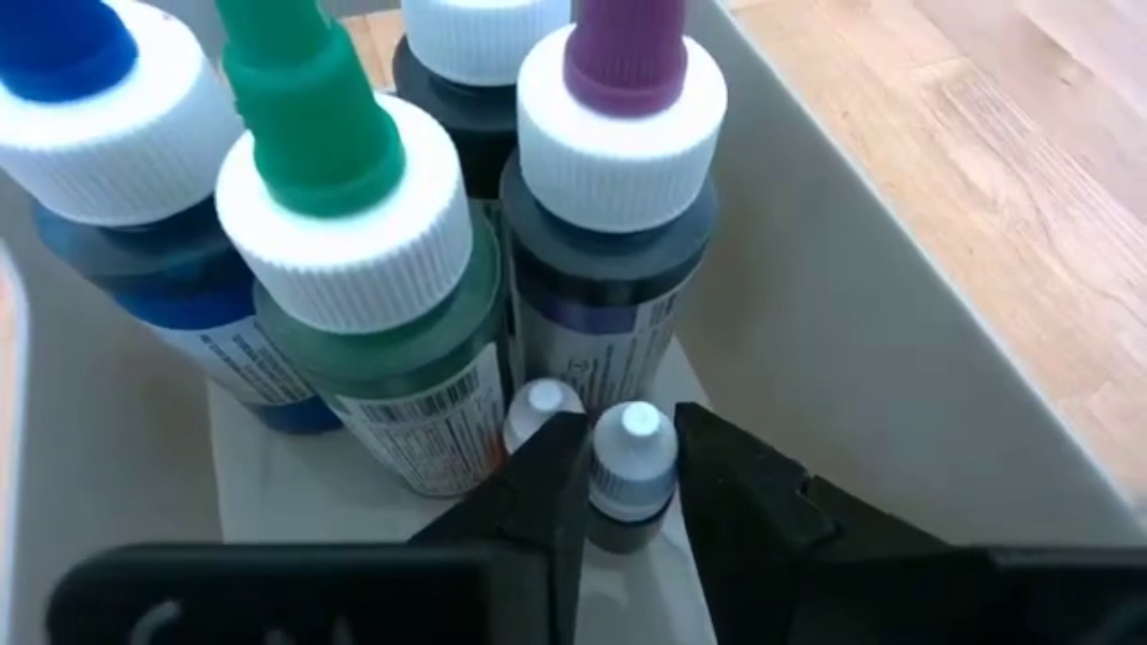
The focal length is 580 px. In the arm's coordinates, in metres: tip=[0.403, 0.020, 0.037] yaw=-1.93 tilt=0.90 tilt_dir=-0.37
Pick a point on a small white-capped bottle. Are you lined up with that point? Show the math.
Small white-capped bottle: at (628, 463)
Spot straight below the gripper: (632, 423)
Error right in the picture ≈ -0.002 m
Error up in the picture ≈ -0.011 m
Picture right, in the arm's axes = (cos(yaw), sin(yaw)) = (cos(-1.93), sin(-1.93)) = (-0.352, -0.936)
Picture up, in the arm's axes = (-sin(yaw), cos(yaw)) = (0.936, -0.352)
Move = error right * picture right + error up * picture up = -0.002 * (-0.352, -0.936) + (-0.011) * (0.936, -0.352) = (-0.010, 0.006) m
New position = tip + move = (0.403, 0.020) + (-0.010, 0.006) = (0.393, 0.026) m
Distance to move = sqrt((-0.010)^2 + 0.006^2) = 0.012 m
Lined up (within 0.02 m)? 0.012 < 0.02, so yes
